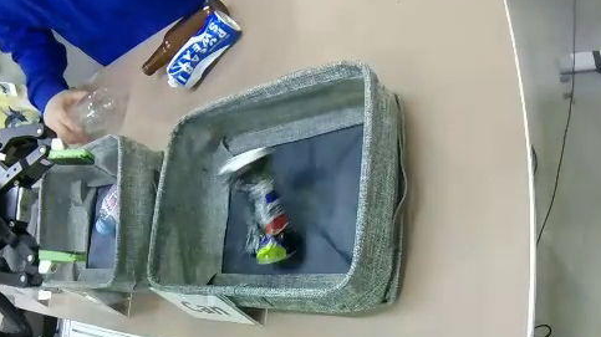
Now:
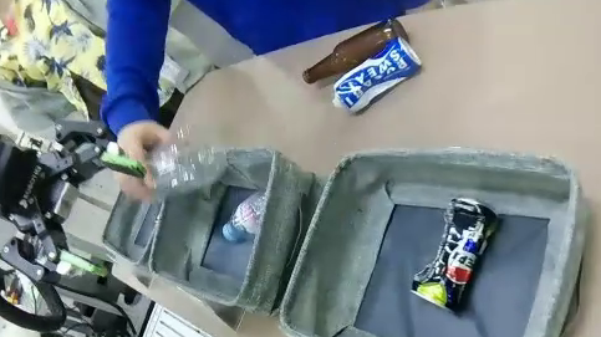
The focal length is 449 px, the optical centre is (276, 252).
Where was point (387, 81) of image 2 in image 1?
[213, 52]
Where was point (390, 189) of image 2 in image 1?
[227, 143]
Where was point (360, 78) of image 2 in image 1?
[187, 56]
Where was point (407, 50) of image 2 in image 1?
[225, 20]
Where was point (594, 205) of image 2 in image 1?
[404, 98]
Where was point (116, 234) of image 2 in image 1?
hidden
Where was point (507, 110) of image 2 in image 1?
[317, 45]
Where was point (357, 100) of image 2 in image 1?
[189, 76]
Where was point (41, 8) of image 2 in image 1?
out of view
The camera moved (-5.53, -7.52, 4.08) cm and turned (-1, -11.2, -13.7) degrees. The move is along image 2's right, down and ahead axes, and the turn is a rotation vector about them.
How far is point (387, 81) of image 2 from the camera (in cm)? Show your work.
Match in image 1: (213, 52)
Lens distortion: too large to triangulate
Depth ≈ 60.3 cm
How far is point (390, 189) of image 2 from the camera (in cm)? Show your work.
Match in image 1: (227, 143)
Lens distortion: small
With the camera's turn undone = (227, 143) rotated by (1, 11.2, 13.7) degrees = (343, 136)
Disparity in y = 136 − 189 = -53 px
Pixels from centre = 136 − 252 = -116 px
Depth = (focal length × move down − pixels from centre × move ahead) / disparity = (449 × (-7.52) − (-116) × 4.08) / (-53) = (-3376.48 − (-473.28)) / (-53) = -2903.2 / (-53) = 54.8 cm
